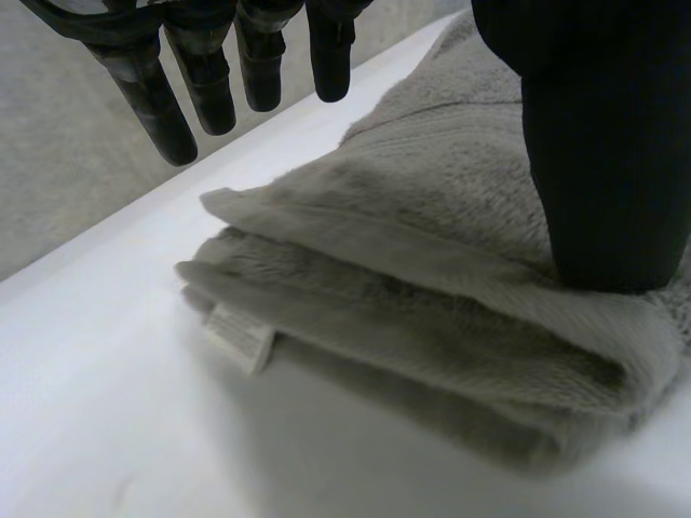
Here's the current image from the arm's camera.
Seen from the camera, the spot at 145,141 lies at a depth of 579mm.
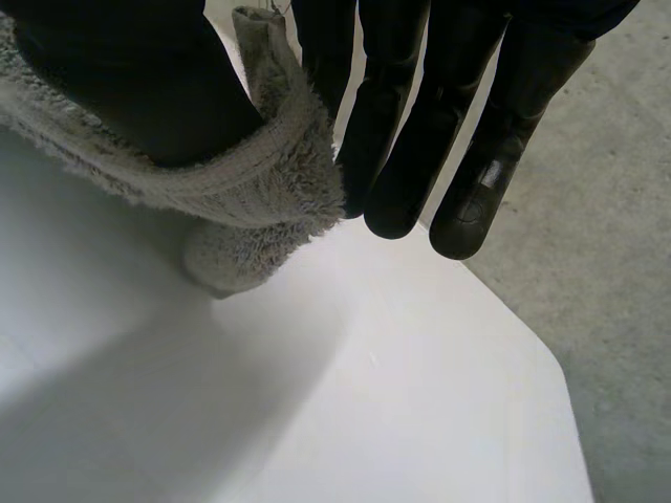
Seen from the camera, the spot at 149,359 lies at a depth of 200mm.
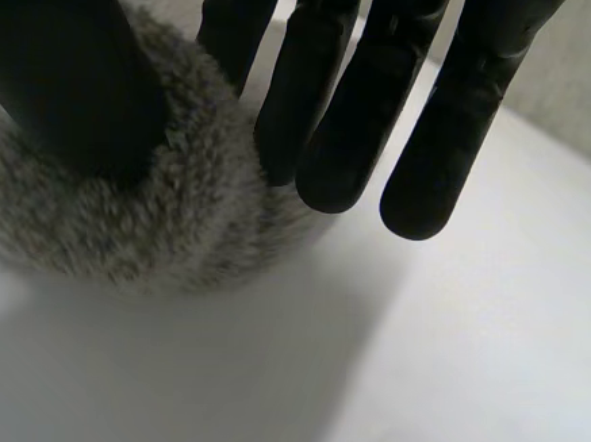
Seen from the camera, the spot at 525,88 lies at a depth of 598mm.
